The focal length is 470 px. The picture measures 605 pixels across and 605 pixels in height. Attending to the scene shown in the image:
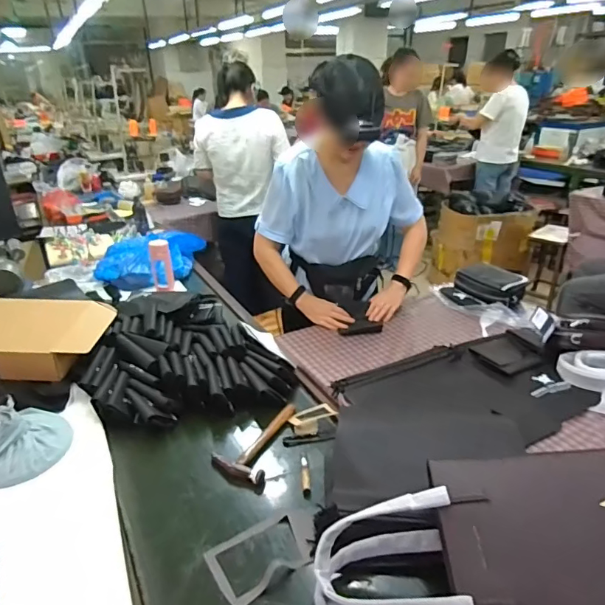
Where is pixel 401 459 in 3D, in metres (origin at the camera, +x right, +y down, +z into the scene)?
(0.179, 0.287, 0.853)

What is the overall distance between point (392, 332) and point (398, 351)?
101 millimetres

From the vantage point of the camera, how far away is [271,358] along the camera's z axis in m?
1.193

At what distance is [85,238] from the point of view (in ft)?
6.994

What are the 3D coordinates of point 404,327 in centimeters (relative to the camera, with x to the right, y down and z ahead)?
(29.8, 7.8, 139.9)

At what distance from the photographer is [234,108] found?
2.226 m

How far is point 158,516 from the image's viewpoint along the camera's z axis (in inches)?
33.63

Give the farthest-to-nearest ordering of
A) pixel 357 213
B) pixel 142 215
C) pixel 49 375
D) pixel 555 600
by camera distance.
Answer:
pixel 142 215, pixel 357 213, pixel 49 375, pixel 555 600

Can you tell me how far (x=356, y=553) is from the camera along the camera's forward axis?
739 millimetres

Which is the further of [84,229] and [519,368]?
[84,229]

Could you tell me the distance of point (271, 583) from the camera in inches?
28.45

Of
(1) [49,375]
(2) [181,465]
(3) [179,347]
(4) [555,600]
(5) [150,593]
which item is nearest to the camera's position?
(4) [555,600]

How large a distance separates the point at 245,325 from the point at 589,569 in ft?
3.096

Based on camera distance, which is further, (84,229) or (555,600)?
(84,229)

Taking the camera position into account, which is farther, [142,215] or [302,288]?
[142,215]

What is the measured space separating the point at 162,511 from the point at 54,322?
56.7cm

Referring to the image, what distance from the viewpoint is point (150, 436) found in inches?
45.56

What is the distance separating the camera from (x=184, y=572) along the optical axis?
2.450 ft

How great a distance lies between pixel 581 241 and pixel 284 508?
238.7 cm

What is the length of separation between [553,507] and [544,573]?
0.289ft

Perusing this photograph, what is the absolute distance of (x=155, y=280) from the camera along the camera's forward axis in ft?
5.441

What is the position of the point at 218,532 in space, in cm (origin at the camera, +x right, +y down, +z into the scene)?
(-15.0, 40.8, 81.4)

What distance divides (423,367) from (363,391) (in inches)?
6.51
